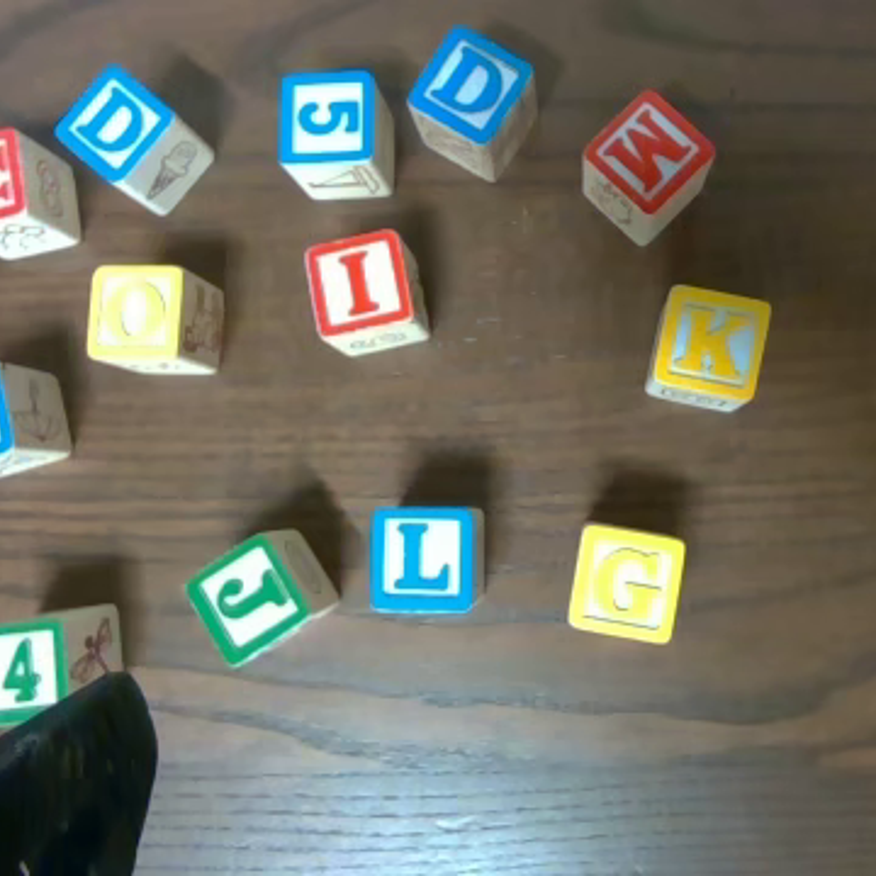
How much do the fingers need to go left or right to get in line with the yellow-framed cube at pixel (x=154, y=324)? I need it in metres.
Answer: Looks like 0.117 m to the left.
How far forward along the gripper's pointing direction does the yellow-framed cube at pixel (x=154, y=324) sit relative to the gripper's fingertips? I need it in metres.
Answer: Something like 0.165 m.
Is the red-faced cube at pixel (x=366, y=288) left or right of the robot hand?
Answer: Left, as far as I can tell.
What is the depth gap between the gripper fingertips and the red-faced cube at pixel (x=366, y=288), along the approach direction only? I need it in metres.
Answer: Roughly 0.166 m.
Do I correct left or right to get aligned with the yellow cube at pixel (x=629, y=560)?
Answer: Pretty sure it's right.
With 0.08 m more along my pointing direction, would I still be short of the yellow cube at pixel (x=629, y=560)? Return a boolean.
Answer: True
